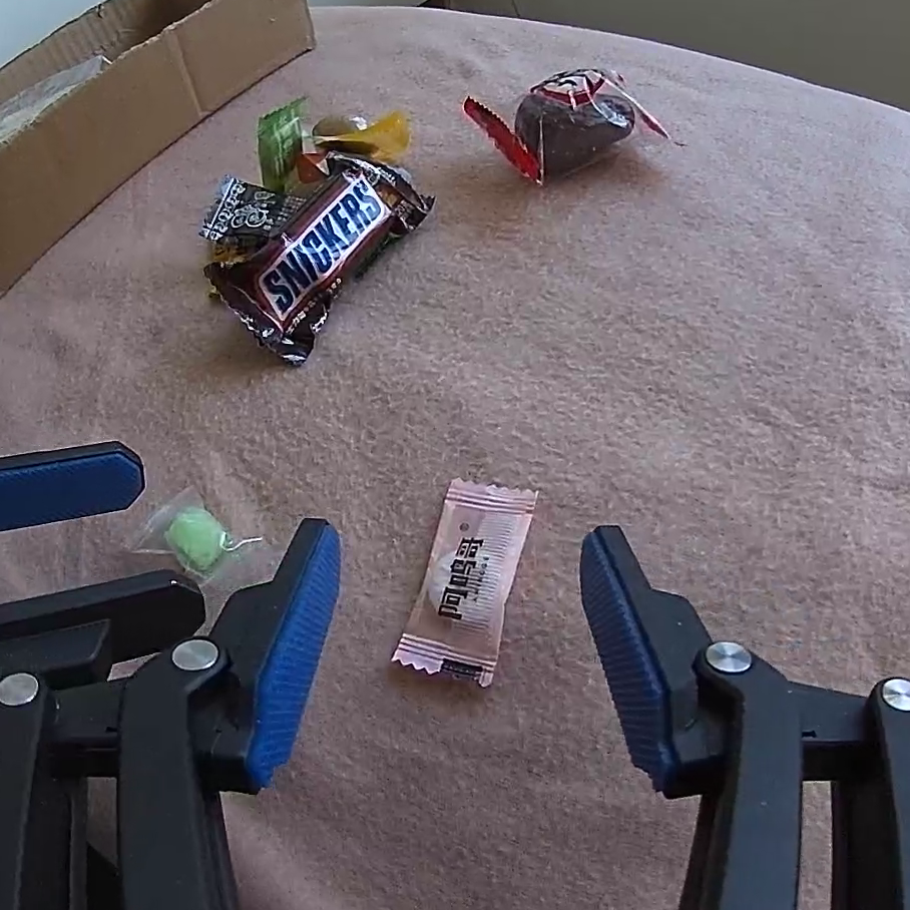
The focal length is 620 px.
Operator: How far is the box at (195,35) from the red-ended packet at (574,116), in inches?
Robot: 7.9
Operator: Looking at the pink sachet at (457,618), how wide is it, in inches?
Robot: 0.8
